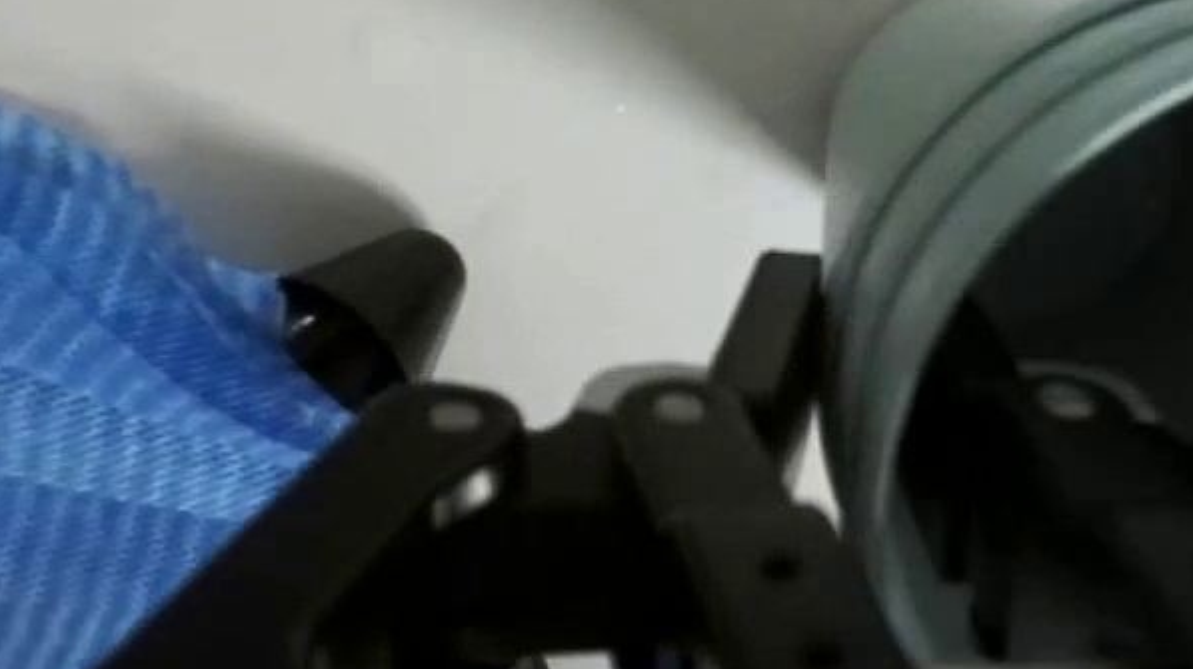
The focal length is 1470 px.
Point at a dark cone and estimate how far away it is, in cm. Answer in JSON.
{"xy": [372, 300], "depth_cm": 25.0}
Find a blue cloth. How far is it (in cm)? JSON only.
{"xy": [16, 410], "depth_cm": 25.2}
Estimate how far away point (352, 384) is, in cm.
26.3
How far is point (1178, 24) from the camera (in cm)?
14.6
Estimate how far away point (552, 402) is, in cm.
29.2
